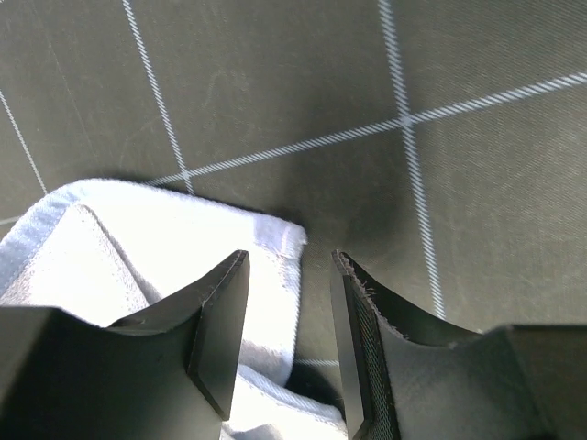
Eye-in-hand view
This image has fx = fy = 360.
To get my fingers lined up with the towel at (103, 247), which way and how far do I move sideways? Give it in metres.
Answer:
0.103 m left
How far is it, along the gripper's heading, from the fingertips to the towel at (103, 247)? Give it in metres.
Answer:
approximately 0.031 m
